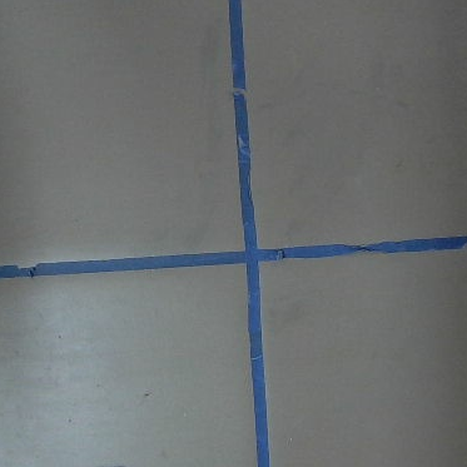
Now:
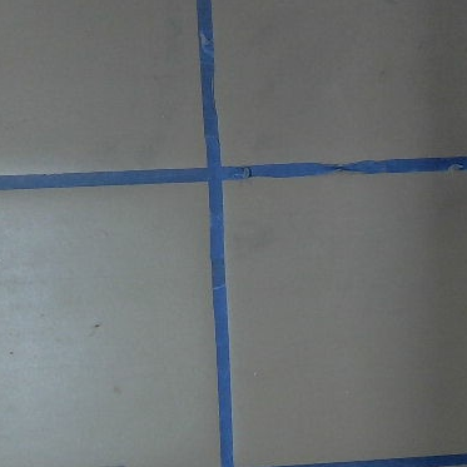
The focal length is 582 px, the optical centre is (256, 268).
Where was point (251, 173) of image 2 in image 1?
[284, 255]
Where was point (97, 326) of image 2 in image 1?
[146, 395]
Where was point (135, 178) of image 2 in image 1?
[182, 261]
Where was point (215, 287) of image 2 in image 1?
[254, 358]
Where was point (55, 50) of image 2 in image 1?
[115, 155]
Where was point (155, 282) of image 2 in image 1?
[199, 354]
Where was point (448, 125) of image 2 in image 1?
[460, 209]
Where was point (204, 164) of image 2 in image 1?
[243, 248]
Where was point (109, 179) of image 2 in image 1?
[159, 263]
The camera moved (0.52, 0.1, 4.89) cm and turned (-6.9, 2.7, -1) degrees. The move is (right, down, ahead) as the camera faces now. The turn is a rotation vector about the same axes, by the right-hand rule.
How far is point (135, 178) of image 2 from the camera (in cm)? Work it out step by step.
In image 1: (182, 261)
Lens distortion: small
With the camera's turn undone = (182, 261) rotated by (6.9, -2.7, 1) degrees = (154, 189)
Shift in x = 154 - 135 = 19 px
Pixels from centre = 154 - 256 = -102 px
Depth = (focal length · move right - pixels from centre · move ahead) / shift = (582 · 0.52 - (-102) · 4.89) / 19 = (302.64 - (-498.78)) / 19 = 801.42 / 19 = 42.2 cm
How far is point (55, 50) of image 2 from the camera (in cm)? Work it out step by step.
In image 1: (115, 155)
Lens distortion: small
With the camera's turn undone = (115, 155) rotated by (6.9, -2.7, 1) degrees = (83, 75)
Shift in x = 83 - 55 = 28 px
Pixels from centre = 83 - 256 = -173 px
Depth = (focal length · move right - pixels from centre · move ahead) / shift = (582 · 0.52 - (-173) · 4.89) / 28 = (302.64 - (-845.97)) / 28 = 1148.61 / 28 = 41.0 cm
